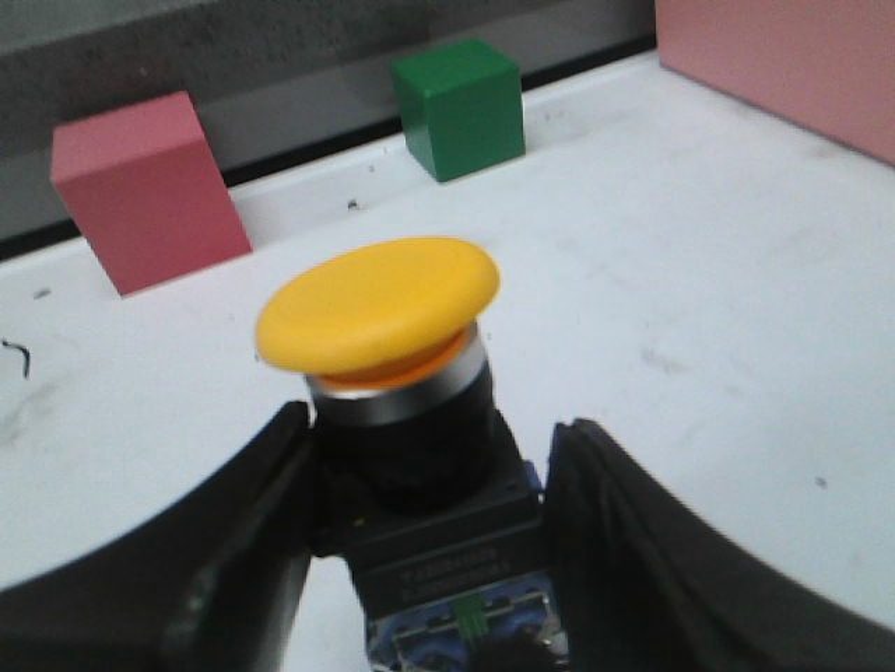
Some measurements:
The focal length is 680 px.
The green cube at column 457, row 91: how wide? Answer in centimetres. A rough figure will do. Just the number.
6
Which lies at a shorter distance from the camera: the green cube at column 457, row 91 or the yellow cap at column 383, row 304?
yellow cap
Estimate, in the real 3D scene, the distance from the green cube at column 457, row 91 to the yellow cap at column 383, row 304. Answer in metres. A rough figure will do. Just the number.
0.23
